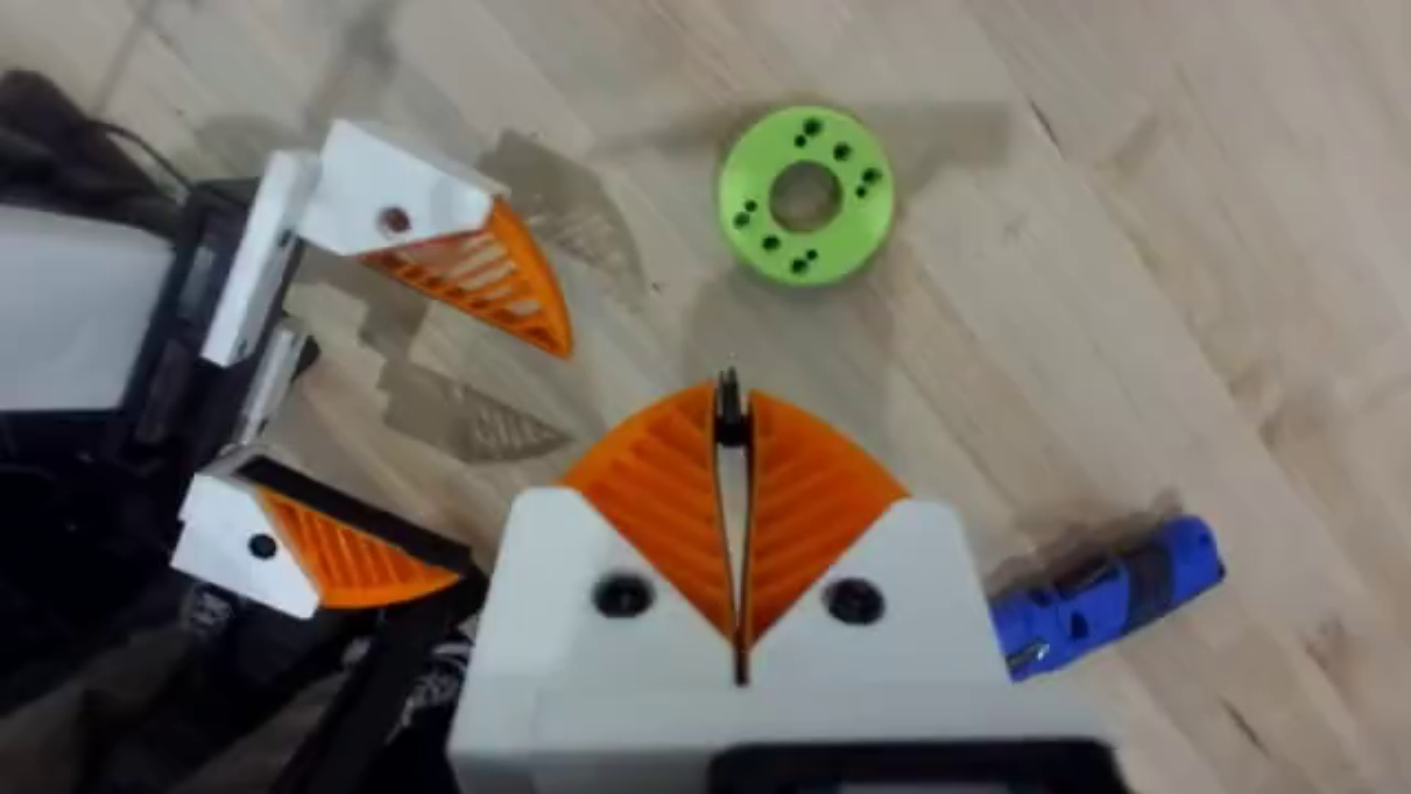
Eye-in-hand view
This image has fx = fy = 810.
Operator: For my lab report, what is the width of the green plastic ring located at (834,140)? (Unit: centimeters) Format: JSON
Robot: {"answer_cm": 8.8}
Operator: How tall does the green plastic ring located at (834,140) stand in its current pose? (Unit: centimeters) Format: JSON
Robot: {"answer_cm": 2.1}
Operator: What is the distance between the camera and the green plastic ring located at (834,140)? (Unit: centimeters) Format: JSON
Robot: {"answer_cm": 39.8}
